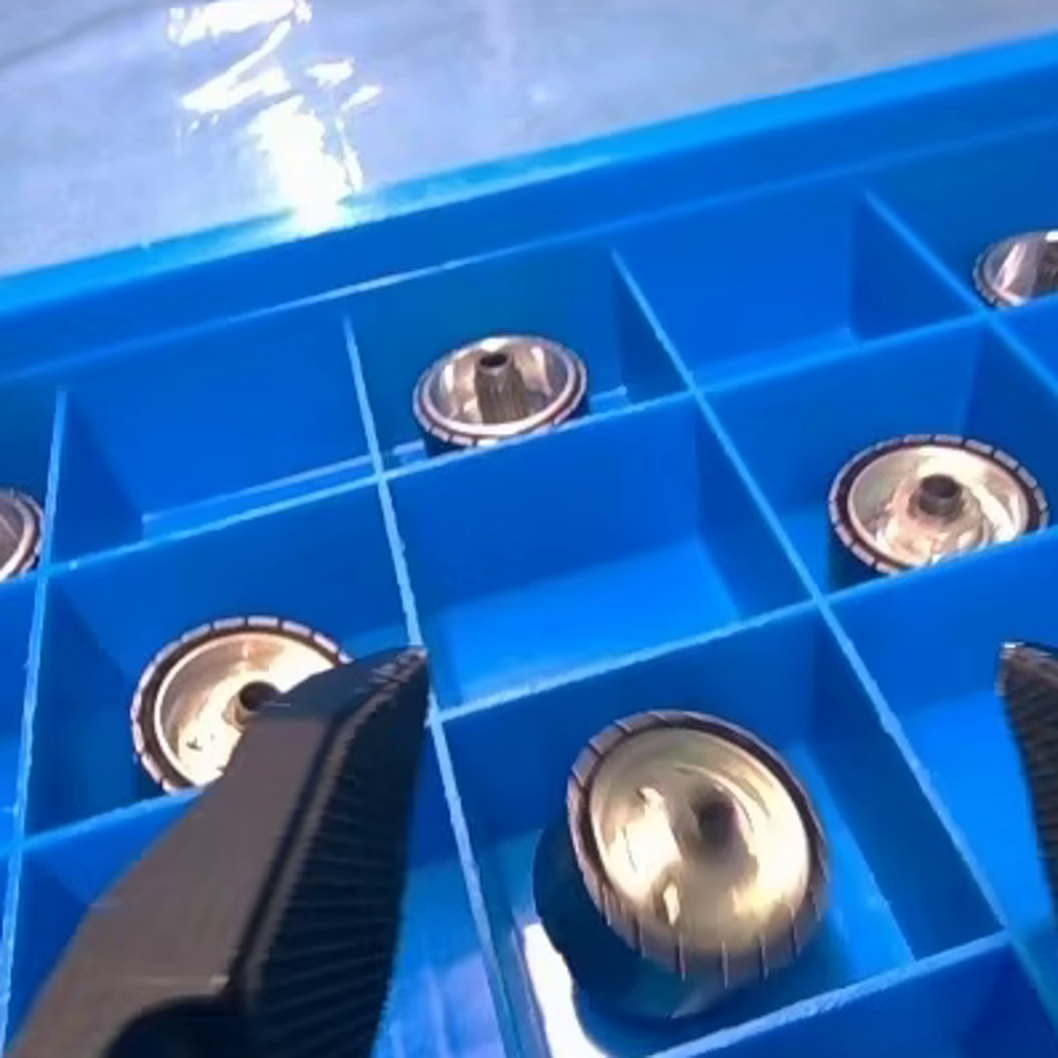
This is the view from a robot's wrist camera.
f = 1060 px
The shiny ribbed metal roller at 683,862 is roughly 3.8 cm across.
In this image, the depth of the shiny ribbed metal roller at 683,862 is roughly 13.4 cm.
